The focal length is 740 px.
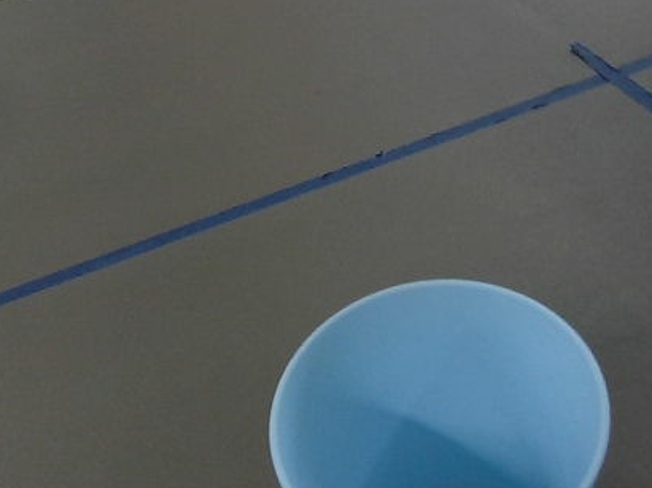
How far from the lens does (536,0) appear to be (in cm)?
47.2

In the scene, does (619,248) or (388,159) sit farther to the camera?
(388,159)

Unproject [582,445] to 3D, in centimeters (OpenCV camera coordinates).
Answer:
(6.5, 5.1, 18.0)

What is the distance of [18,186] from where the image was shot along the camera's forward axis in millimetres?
432

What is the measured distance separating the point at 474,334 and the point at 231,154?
0.245 meters

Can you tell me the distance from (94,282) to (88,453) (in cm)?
9.7

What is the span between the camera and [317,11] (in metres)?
0.523

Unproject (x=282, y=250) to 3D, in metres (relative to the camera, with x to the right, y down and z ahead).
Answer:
(-0.020, 0.003, 0.344)

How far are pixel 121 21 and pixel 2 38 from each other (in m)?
0.098

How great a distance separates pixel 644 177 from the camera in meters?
0.329

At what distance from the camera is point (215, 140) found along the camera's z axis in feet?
1.397

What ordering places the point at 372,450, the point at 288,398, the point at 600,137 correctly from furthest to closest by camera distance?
the point at 600,137 → the point at 372,450 → the point at 288,398

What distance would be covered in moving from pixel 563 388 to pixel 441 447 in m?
0.048

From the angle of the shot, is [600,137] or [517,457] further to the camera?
[600,137]

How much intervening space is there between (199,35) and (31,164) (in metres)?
0.153

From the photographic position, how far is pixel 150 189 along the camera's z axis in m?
0.402

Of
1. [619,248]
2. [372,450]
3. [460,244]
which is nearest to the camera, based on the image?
[372,450]

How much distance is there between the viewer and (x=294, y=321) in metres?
0.308

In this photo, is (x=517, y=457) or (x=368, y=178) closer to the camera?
(x=517, y=457)

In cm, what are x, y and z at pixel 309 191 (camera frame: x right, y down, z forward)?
(-0.8, -2.6, 37.3)

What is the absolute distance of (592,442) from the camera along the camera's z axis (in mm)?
169

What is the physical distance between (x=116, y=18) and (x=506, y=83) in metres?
0.319

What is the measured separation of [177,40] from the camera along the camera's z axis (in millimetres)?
532
